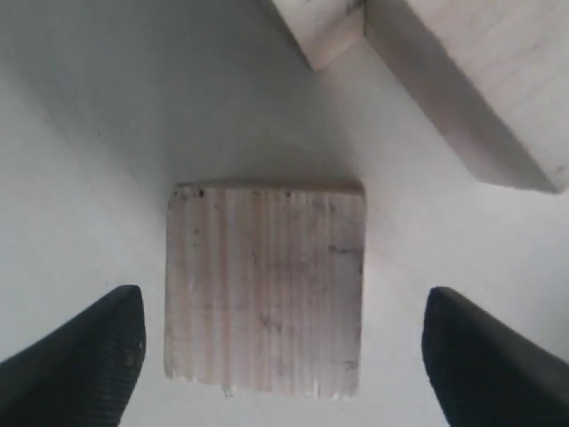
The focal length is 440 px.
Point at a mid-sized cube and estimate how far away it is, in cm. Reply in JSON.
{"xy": [265, 289], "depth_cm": 10.6}
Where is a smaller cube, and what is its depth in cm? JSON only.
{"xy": [321, 27], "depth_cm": 10.7}
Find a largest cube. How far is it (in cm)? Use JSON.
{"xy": [480, 79], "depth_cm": 8.3}
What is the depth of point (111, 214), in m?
0.167
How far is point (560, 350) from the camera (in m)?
0.140
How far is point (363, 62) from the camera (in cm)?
14.5
